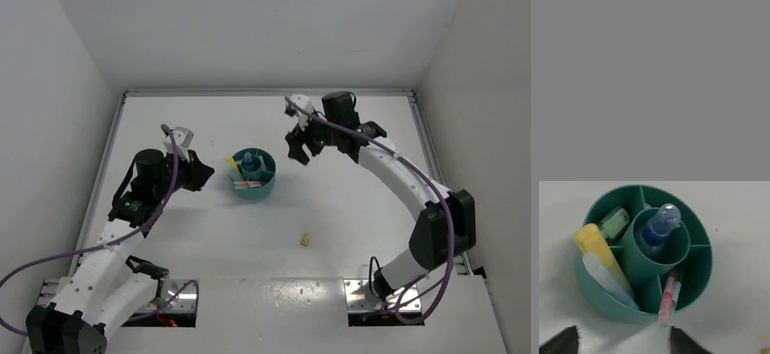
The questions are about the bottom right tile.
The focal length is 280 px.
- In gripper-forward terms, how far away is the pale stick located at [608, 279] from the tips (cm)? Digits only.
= 9.7
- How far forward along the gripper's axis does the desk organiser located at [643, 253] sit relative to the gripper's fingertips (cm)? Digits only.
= 12.8
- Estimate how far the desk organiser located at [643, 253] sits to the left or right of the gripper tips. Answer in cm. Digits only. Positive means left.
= -1.6
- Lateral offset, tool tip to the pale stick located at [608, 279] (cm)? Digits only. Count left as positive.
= 1.7
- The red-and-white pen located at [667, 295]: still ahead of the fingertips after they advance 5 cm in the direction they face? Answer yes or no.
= yes
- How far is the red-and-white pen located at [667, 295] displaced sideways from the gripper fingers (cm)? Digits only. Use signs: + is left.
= -3.9
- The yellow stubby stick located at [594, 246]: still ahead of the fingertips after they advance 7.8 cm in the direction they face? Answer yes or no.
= yes
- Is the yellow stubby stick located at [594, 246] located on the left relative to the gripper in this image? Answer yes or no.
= yes
